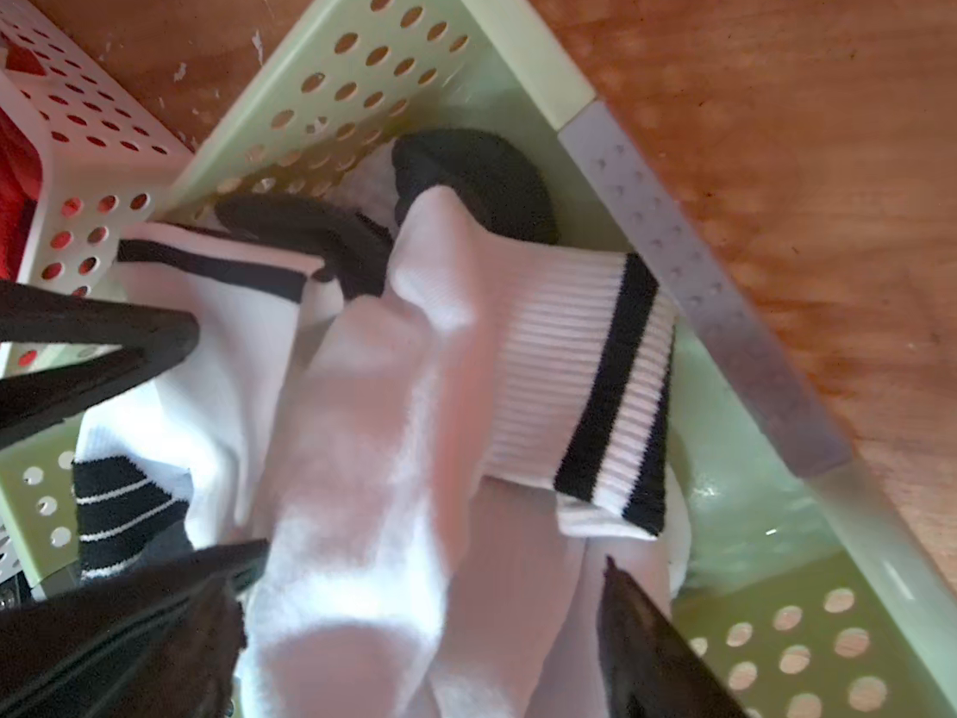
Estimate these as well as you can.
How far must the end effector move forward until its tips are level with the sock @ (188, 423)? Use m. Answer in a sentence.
The remaining forward travel before the fingers are even with the sock @ (188, 423) is 0.071 m.
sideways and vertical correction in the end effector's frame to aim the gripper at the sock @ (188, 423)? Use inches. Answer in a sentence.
To center the sock @ (188, 423) on the tool axis, the gripper moves 2.7 in to the left and 1.0 in down.
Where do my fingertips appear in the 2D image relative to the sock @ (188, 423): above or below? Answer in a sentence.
The fingertips appear below the sock @ (188, 423) in the 2D image.
